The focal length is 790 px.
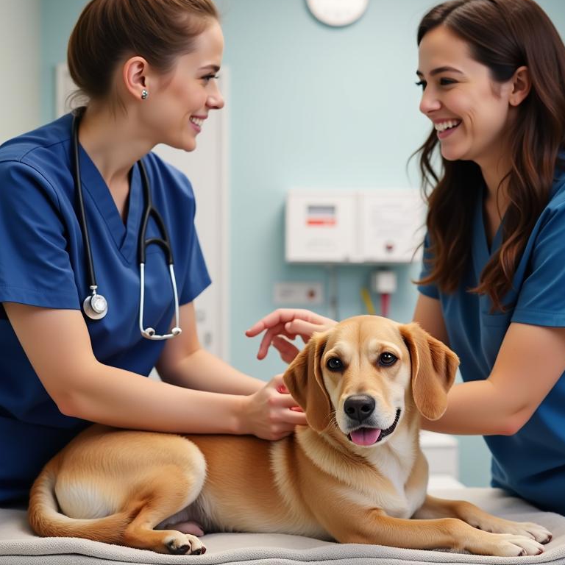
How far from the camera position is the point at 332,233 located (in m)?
3.82

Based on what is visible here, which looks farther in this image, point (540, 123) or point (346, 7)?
point (346, 7)

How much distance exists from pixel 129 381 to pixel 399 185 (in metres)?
2.97

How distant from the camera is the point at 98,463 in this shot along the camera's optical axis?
4.04ft

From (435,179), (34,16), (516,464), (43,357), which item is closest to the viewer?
(43,357)

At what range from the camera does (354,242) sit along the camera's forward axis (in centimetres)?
383

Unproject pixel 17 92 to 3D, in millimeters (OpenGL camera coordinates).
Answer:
(-1196, 858, -3560)

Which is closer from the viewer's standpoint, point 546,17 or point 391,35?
point 546,17

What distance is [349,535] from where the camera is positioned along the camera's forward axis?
3.84 ft

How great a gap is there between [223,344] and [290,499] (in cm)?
266

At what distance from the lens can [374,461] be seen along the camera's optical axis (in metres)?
1.22

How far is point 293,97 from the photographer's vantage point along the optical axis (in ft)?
13.0

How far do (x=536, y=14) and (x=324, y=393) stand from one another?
816 millimetres

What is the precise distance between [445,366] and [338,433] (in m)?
0.20

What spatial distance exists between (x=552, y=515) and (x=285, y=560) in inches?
19.1

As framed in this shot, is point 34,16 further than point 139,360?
Yes

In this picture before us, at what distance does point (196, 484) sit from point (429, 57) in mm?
876

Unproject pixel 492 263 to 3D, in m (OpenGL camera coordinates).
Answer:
(0.37, 0.03, -1.37)

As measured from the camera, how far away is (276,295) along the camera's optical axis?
3.96 metres

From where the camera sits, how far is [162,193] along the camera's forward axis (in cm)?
151

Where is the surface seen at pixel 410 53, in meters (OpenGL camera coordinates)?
(0.65, 1.16, -3.95)

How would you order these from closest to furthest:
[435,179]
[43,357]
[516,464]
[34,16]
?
[43,357] < [516,464] < [435,179] < [34,16]

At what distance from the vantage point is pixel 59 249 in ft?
3.98
